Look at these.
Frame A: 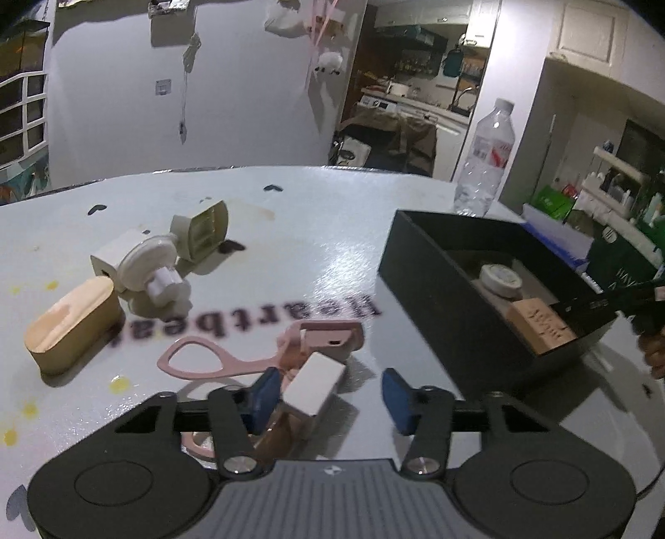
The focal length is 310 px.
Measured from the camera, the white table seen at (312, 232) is 34.0 centimeters away.
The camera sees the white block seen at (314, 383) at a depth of 15.6 centimeters.
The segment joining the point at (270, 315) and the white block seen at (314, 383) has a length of 8.9 centimeters.
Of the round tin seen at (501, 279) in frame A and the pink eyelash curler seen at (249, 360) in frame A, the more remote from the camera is the round tin.
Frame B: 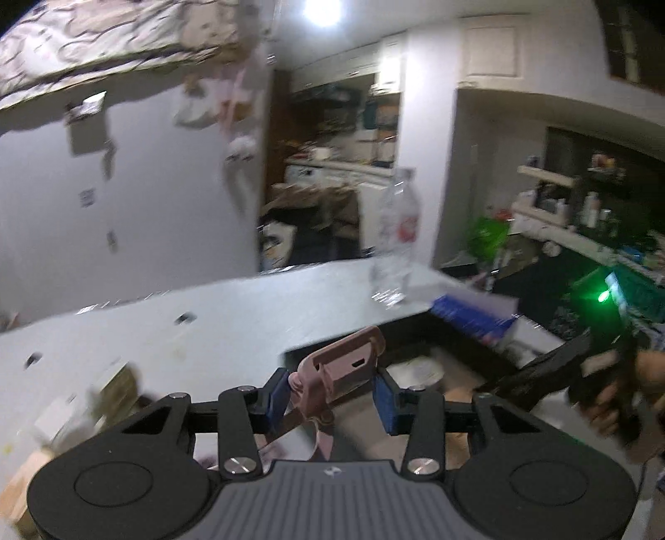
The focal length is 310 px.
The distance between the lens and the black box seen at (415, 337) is 36.3 centimeters.
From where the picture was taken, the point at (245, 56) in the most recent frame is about 80.5 centimeters away.
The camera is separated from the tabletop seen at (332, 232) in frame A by 34.8 centimeters.
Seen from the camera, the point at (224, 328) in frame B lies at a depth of 40.5 centimeters.
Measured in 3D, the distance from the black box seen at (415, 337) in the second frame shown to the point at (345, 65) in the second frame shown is 265.2 centimeters.
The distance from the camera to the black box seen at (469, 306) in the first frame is 18.9 centimeters.
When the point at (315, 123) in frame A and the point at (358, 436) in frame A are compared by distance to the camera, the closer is the point at (358, 436) in frame A.
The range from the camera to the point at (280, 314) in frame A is 23.3 centimeters.
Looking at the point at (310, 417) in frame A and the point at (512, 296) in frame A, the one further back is the point at (512, 296) in frame A.
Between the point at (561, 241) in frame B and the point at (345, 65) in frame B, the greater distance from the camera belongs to the point at (345, 65) in frame B.
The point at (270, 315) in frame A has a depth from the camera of 23.0 centimeters.
